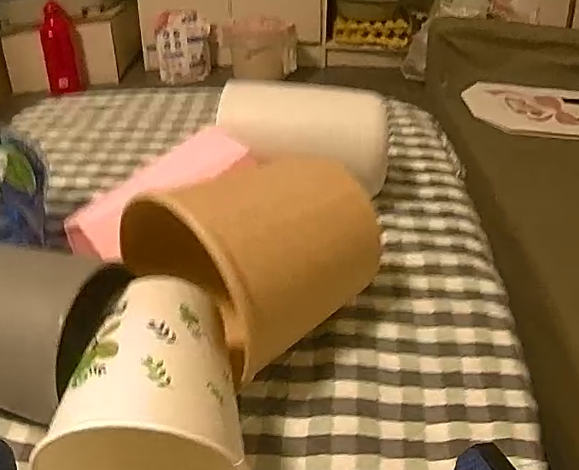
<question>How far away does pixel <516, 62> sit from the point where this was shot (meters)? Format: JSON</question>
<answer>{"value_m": 1.048}</answer>
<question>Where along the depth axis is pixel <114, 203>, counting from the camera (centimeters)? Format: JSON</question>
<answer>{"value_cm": 24.3}</answer>
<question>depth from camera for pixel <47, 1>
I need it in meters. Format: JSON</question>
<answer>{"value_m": 1.688}</answer>
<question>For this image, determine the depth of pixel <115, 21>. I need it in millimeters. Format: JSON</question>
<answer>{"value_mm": 1805}</answer>
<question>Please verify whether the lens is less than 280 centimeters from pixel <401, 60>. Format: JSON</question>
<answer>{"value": true}</answer>
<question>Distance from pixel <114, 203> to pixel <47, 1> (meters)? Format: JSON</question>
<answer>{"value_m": 1.871}</answer>
